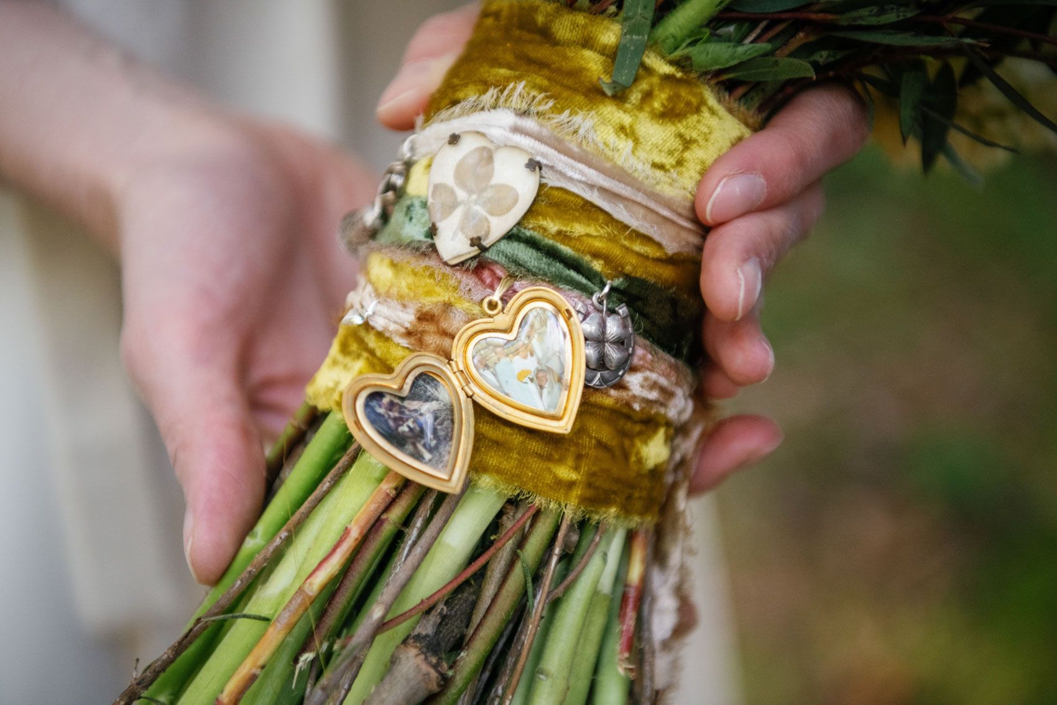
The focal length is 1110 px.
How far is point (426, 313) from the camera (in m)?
0.208
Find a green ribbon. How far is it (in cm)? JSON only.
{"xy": [572, 275], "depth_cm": 21.0}
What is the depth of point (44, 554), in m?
0.312
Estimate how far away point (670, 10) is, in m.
0.218
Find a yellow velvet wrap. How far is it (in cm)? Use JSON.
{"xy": [542, 462], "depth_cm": 20.7}
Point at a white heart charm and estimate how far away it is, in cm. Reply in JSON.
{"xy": [478, 194], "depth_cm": 20.7}
